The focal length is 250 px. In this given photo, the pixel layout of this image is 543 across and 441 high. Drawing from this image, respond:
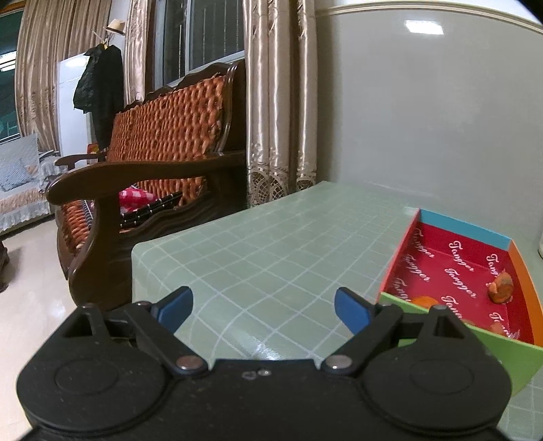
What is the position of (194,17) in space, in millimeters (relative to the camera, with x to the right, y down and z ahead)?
(-417, -1231, 1037)

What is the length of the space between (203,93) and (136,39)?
1238 mm

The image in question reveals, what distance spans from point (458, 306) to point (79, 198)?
26.61 inches

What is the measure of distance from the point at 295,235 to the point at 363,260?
110 mm

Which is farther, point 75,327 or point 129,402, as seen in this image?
point 75,327

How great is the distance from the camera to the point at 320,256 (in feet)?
1.038

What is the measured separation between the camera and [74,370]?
4.4 cm

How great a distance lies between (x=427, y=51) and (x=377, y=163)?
338 millimetres

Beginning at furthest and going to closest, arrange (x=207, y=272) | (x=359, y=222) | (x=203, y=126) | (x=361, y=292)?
(x=203, y=126), (x=359, y=222), (x=207, y=272), (x=361, y=292)

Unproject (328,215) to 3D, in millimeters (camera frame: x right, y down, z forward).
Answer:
(110, -24, 443)

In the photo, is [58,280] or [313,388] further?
[58,280]

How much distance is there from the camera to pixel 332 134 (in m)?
0.667

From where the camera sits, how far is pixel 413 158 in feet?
1.738

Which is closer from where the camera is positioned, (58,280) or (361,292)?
(361,292)

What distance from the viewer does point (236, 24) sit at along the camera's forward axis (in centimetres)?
90.8

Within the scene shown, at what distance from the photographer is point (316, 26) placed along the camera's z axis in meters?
0.515

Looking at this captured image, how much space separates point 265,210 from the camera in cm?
46.4

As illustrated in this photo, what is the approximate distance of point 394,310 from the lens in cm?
8.8

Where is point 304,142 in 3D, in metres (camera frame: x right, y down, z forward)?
(0.100, -0.229, 0.637)

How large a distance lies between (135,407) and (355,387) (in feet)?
0.168

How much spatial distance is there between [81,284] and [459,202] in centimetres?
93.5

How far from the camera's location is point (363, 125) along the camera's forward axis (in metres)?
0.594

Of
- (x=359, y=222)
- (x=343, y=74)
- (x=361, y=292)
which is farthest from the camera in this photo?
(x=343, y=74)
